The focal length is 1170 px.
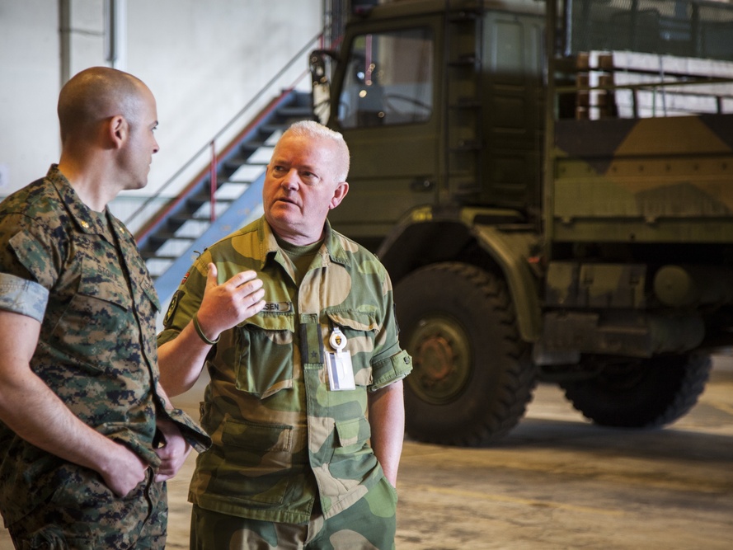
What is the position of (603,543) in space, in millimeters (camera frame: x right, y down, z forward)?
(1062, 1206, 5260)

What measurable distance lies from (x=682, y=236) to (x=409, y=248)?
224cm

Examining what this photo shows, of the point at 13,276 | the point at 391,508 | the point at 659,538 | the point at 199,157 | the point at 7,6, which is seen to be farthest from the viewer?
the point at 199,157

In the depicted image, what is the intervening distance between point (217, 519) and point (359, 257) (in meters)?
0.71

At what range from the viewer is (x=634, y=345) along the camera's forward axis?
6924mm

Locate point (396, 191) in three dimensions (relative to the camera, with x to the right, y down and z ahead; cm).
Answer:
(21, -58, 818)

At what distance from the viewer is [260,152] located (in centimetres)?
1438

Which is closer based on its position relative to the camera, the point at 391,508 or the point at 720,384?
the point at 391,508

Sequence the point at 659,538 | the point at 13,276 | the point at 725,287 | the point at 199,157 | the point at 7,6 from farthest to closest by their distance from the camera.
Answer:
the point at 199,157 → the point at 7,6 → the point at 725,287 → the point at 659,538 → the point at 13,276

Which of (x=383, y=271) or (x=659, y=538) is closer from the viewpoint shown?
(x=383, y=271)

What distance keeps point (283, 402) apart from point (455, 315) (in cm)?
512

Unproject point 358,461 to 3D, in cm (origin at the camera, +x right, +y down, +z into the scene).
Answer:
(-2, 43, 270)

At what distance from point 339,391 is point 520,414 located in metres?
5.08

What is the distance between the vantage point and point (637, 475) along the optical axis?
274 inches

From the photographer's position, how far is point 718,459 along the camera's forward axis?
757cm

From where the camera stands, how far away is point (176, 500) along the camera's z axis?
610 cm

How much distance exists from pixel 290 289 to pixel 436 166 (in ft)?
17.6

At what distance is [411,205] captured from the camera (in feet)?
26.6

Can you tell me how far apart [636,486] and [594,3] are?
3116 millimetres

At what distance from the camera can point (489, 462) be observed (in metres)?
7.27

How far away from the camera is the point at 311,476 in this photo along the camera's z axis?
260 centimetres

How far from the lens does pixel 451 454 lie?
749cm
